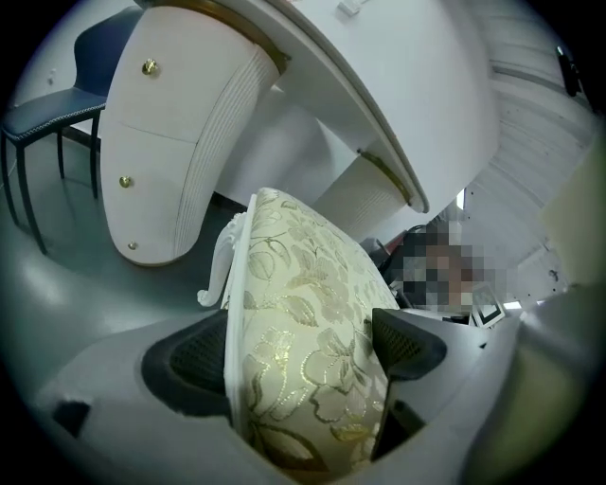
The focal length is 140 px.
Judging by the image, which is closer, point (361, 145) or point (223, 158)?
point (223, 158)

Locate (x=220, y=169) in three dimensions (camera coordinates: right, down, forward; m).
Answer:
(-0.260, -0.223, 0.372)

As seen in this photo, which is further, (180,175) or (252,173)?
(252,173)

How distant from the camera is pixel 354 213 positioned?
50.7 cm

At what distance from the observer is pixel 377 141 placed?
317 millimetres

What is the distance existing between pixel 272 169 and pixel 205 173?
18.81 inches

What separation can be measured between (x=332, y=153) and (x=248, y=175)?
1.603 feet

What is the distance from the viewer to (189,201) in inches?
12.92

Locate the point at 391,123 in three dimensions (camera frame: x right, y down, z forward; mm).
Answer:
(188, -257, 229)

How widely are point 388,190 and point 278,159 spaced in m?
0.568

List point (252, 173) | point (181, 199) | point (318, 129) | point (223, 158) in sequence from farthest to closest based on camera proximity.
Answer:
1. point (252, 173)
2. point (318, 129)
3. point (223, 158)
4. point (181, 199)

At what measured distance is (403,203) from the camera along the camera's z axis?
18.74 inches

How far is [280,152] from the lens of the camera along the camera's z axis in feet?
2.204

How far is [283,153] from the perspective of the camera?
2.234 feet

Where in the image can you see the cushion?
(304,332)

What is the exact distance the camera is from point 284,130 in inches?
23.44

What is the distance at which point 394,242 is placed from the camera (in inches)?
57.27

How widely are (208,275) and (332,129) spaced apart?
847mm
